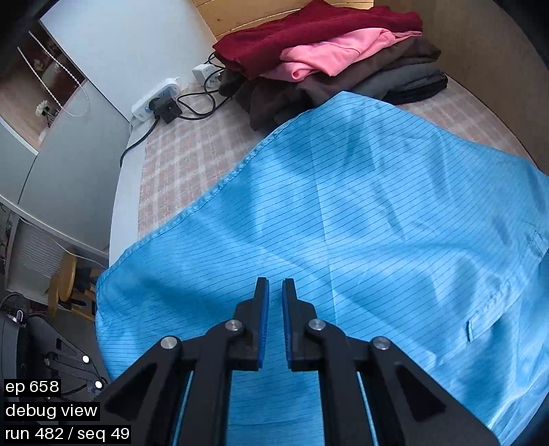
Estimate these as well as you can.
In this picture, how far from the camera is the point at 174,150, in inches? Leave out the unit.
10.3

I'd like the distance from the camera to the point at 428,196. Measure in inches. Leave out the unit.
4.9

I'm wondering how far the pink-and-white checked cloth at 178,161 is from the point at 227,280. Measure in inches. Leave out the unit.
7.6

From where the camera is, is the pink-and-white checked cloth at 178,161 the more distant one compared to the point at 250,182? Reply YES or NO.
YES

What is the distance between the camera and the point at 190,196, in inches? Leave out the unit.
8.3

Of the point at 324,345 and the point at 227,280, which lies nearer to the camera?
point at 324,345

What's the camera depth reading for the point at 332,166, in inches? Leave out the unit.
5.7

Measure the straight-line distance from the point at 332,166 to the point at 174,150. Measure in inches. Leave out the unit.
9.0

